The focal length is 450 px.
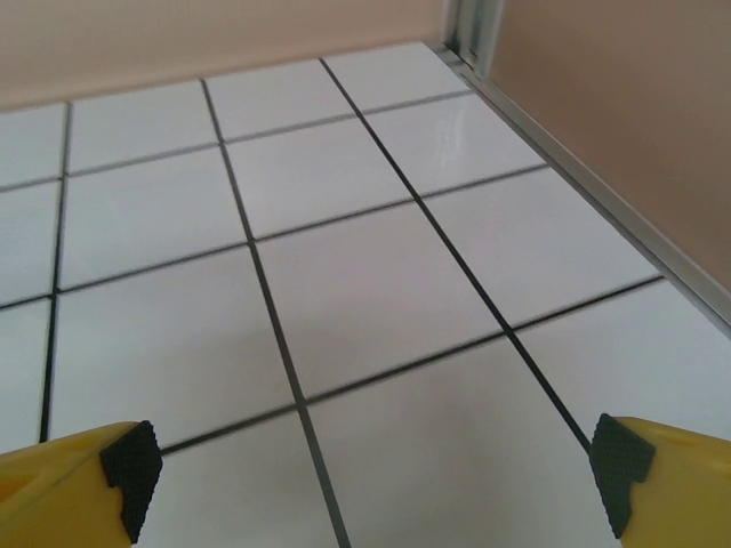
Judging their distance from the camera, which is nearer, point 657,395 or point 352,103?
point 657,395

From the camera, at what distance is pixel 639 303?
221 mm

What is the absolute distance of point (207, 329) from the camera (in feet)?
0.693

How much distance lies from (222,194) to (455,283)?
150mm

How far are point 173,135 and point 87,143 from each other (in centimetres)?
5.8

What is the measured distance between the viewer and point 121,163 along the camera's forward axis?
0.296 metres

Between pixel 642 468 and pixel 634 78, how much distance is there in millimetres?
298

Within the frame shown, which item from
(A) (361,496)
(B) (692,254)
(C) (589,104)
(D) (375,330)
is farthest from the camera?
(C) (589,104)

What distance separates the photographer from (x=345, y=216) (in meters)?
0.262

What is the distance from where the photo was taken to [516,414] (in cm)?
18.4

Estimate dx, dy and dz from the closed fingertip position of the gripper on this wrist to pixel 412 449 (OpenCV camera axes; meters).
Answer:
(0.017, 0.032, 0.083)

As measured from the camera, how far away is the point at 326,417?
0.603ft

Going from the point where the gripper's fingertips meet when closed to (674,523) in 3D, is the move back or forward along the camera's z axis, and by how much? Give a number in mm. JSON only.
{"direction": "back", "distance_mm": 23}

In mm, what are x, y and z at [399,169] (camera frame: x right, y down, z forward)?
(22, -70, 289)

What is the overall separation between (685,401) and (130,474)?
0.208 metres

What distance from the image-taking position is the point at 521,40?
1.267 feet

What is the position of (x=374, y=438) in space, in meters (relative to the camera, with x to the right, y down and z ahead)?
(0.004, 0.063, 0.178)

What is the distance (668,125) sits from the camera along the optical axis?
27.4cm

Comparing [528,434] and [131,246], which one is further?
[131,246]

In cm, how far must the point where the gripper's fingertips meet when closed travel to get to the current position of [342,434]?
9.1

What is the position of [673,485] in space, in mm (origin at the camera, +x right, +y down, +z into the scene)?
(48, 32, 69)

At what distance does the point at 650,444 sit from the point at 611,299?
0.544ft

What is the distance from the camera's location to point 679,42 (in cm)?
26.3

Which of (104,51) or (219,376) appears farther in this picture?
(104,51)

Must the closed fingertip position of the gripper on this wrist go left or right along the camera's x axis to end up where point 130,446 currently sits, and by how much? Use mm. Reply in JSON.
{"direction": "left", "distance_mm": 46}

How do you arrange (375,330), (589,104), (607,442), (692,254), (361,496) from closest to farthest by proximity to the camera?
(607,442) < (361,496) < (375,330) < (692,254) < (589,104)

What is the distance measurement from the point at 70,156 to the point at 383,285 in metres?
0.234
